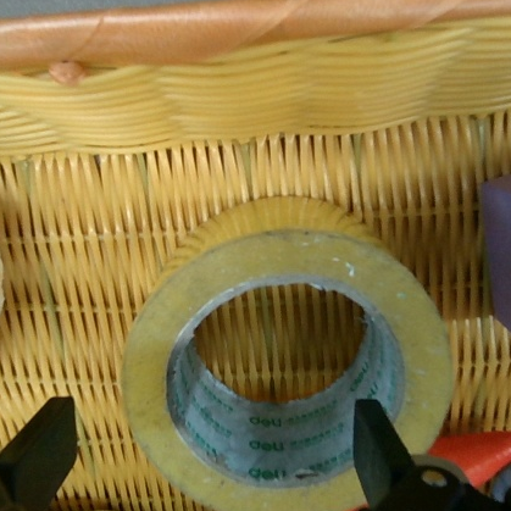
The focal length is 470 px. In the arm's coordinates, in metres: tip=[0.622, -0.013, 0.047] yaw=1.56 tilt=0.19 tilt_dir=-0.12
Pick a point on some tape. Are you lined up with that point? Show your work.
Tape: at (257, 461)
Going straight down, the gripper lands at: (222, 360)
Error right in the picture ≈ 0.015 m
Error up in the picture ≈ -0.024 m
Picture right, in the arm's axes = (cos(yaw), sin(yaw)) = (cos(1.56), sin(1.56)) = (0.011, 1.000)
Picture up, in the arm's axes = (-sin(yaw), cos(yaw)) = (-1.000, 0.011)
Move = error right × picture right + error up × picture up = 0.015 × (0.011, 1.000) + (-0.024) × (-1.000, 0.011) = (0.024, 0.015) m
Goal = tip + move = (0.622, -0.013) + (0.024, 0.015) = (0.646, 0.002) m
Length of the move = √(0.024² + 0.015²) = 0.028 m
Lined up (within 0.02 m)? 0.028 ≥ 0.02, so no
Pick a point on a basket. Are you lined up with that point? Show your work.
Basket: at (95, 133)
Going straight down, the gripper lands at: (222, 360)
Error right in the picture ≈ -0.041 m
Error up in the picture ≈ 0.099 m
Picture right, in the arm's axes = (cos(yaw), sin(yaw)) = (cos(1.56), sin(1.56)) = (0.011, 1.000)
Picture up, in the arm's axes = (-sin(yaw), cos(yaw)) = (-1.000, 0.011)
Move = error right × picture right + error up × picture up = -0.041 × (0.011, 1.000) + 0.099 × (-1.000, 0.011) = (-0.099, -0.040) m
Goal = tip + move = (0.622, -0.013) + (-0.099, -0.040) = (0.523, -0.053) m
Length of the move = √((-0.099)² + (-0.040)²) = 0.107 m
Lined up (within 0.02 m)? 0.107 ≥ 0.02, so no
